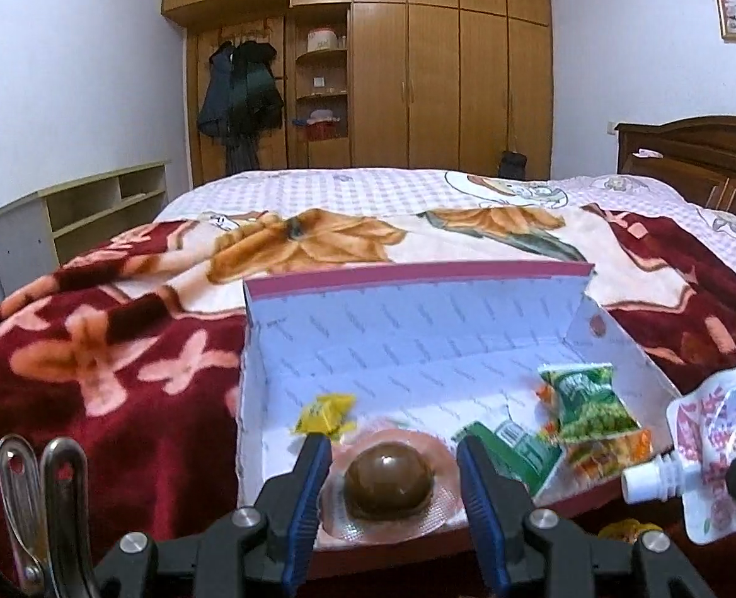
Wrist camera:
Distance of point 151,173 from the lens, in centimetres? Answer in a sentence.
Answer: The camera sees point 151,173 at a depth of 179cm.
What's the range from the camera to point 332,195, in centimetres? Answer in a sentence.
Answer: The range from the camera to point 332,195 is 92cm.
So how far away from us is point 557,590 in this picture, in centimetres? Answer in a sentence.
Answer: Point 557,590 is at a depth of 5cm.
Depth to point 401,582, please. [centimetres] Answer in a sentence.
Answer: From the lens, point 401,582 is about 16cm away.
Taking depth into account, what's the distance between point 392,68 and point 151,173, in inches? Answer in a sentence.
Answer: Measured in 3D, the distance from point 392,68 to point 151,173 is 69in.
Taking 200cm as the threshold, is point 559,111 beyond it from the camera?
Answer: Yes
